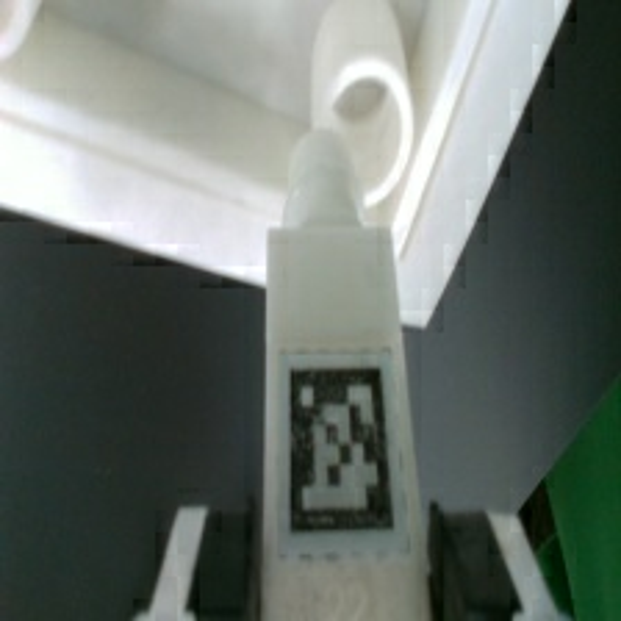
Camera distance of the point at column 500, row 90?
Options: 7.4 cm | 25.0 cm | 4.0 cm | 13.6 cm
13.6 cm
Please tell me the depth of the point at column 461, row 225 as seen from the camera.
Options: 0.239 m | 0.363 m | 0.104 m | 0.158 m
0.158 m
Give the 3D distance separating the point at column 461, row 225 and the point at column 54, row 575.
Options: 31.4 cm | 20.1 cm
31.4 cm
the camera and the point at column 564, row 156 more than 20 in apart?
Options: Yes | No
No
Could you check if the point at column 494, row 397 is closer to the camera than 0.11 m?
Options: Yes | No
No
